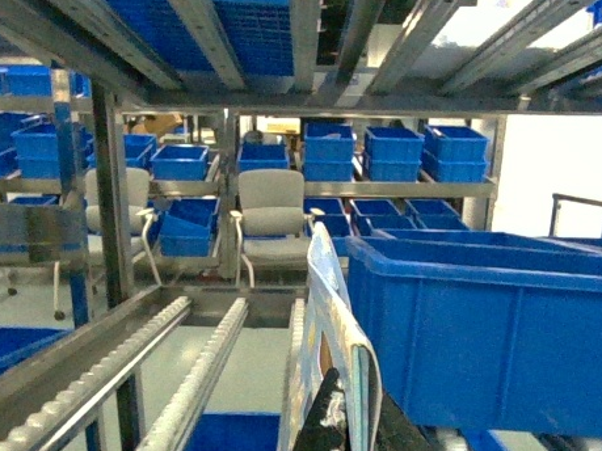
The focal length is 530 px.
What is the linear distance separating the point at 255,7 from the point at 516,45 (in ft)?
1.303

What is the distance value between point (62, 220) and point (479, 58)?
0.850 m

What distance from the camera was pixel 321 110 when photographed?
3.886 feet

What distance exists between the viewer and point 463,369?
0.540 m

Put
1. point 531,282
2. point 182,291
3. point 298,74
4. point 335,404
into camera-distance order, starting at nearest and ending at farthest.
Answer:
1. point 335,404
2. point 531,282
3. point 298,74
4. point 182,291

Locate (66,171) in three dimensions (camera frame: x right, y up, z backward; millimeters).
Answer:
(-488, 113, -1106)

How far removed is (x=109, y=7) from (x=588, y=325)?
0.729 meters

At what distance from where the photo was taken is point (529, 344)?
53.6 centimetres

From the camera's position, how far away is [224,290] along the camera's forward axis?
1276mm

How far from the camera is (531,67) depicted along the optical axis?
101.7cm

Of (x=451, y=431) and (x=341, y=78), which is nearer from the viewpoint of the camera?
(x=451, y=431)

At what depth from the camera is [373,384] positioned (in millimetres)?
82

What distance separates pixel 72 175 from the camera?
1.114 m

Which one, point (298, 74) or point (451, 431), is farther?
point (298, 74)

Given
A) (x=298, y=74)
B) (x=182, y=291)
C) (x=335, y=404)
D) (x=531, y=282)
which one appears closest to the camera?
(x=335, y=404)

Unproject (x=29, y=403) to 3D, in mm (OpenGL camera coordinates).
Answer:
(-343, -224, -646)

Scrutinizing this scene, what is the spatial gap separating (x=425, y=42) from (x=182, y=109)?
607 millimetres

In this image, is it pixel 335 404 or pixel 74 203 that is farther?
pixel 74 203

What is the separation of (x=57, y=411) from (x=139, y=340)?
31.2 centimetres

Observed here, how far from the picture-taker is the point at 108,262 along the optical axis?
3.591ft

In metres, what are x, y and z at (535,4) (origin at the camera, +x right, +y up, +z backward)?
(0.302, 0.284, -0.703)

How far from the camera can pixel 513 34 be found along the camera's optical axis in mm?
786

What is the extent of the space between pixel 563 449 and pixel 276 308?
2.555 feet
